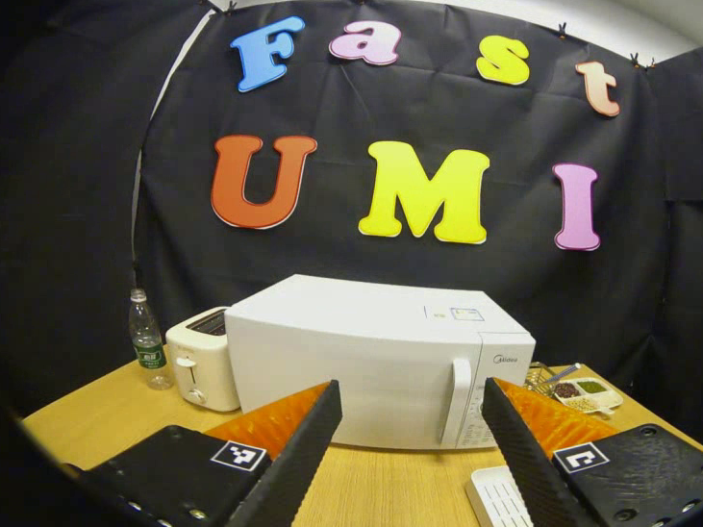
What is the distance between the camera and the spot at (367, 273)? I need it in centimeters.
I'd estimate 78.4 centimeters.
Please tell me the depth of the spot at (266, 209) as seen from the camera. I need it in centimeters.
79.2 centimeters from the camera.
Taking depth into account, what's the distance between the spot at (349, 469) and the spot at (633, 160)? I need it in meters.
Just about 1.178 meters.
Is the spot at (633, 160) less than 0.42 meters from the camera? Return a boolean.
false
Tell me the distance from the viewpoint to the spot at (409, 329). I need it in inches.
13.7 inches, roughly.
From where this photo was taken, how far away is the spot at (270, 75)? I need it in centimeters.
The spot at (270, 75) sits about 75.5 centimeters away.
